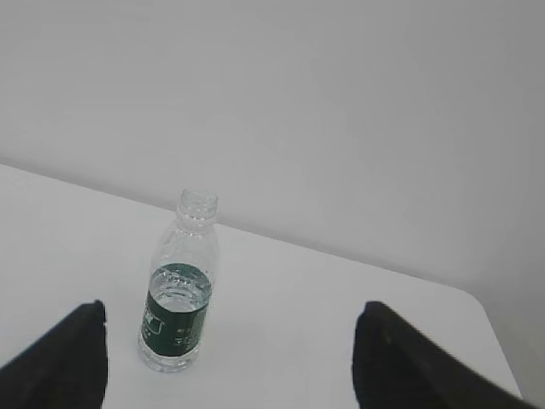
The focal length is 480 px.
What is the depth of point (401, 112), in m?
0.559
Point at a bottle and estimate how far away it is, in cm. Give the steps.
Pixel: (186, 256)
Edge pixels: (150, 275), (212, 286)
Size in the image = √((212 − 150)² + (286 − 275)²) = 63 px
True size ≈ 5.3 cm
Distance = focal length × true size / size in the image = 480 × 5.3 / 63 = 40.4 cm
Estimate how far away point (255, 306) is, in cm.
54.4
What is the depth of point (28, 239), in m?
0.550
